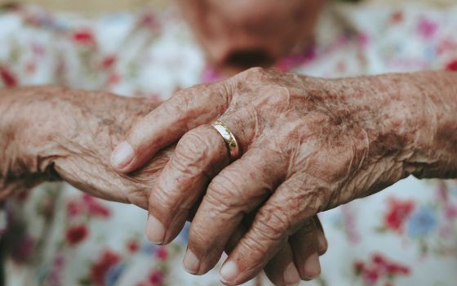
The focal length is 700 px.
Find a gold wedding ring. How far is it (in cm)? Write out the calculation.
Pixel: (228, 138)
Edge pixels: (217, 120), (237, 158)
Size in pixels = sqrt((237 - 217)^2 + (158 - 120)^2) = 43 px
True size: about 1.9 cm
Depth = focal length * true size / size in pixels = 700 * 1.9 / 43 = 30.9 cm
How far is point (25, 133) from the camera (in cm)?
35.6
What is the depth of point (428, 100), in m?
0.34
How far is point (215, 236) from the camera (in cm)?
30.3
